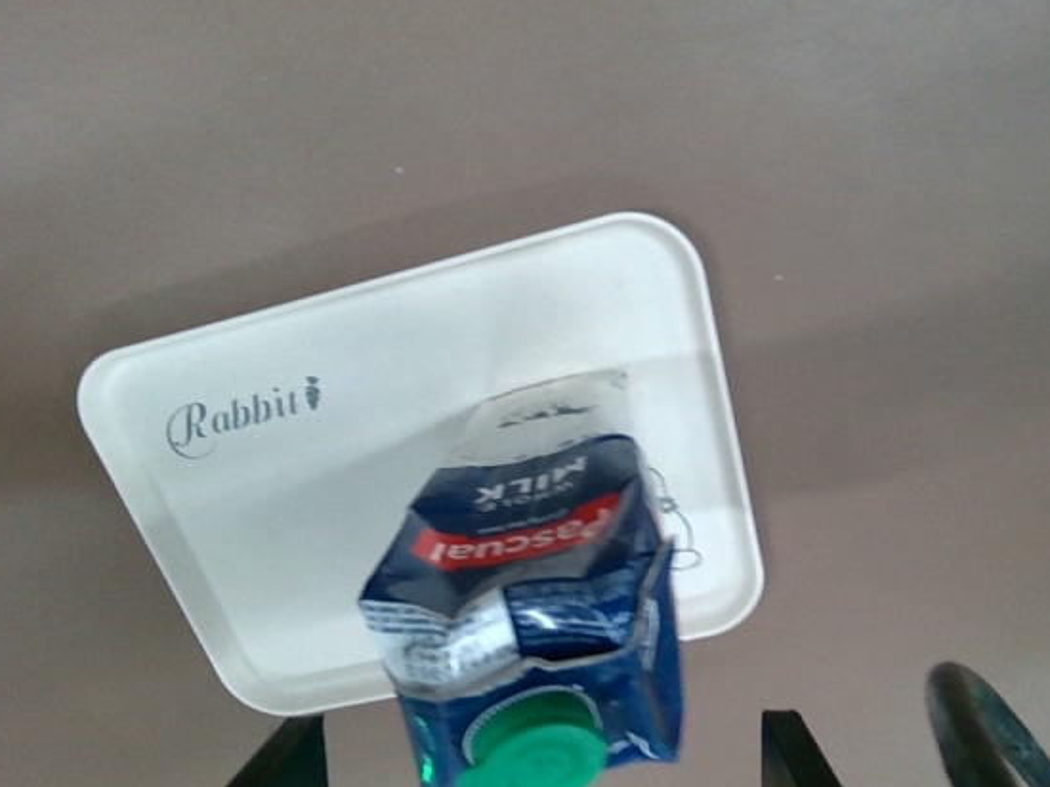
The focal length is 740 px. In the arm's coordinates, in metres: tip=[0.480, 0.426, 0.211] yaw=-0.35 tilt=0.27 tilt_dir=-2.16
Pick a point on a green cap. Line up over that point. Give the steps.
Green cap: pixel (527, 763)
Going straight down, the gripper lands at: (544, 724)
Error right in the image ≈ -0.003 m
Error up in the image ≈ -0.007 m
Image right, in the arm's axes = (cos(yaw), sin(yaw)) = (cos(-0.35), sin(-0.35)) = (0.939, -0.343)
Image up, in the arm's axes = (-sin(yaw), cos(yaw)) = (0.343, 0.939)
Move = error right × image right + error up × image up = -0.003 × (0.939, -0.343) + (-0.007) × (0.343, 0.939) = (-0.005, -0.006) m
Goal = tip + move = (0.480, 0.426) + (-0.005, -0.006) = (0.475, 0.420) m
Distance to move = √((-0.005)² + (-0.006)²) = 0.008 m
Lined up before the move (within 0.02 m)? 0.008 < 0.02, so yes
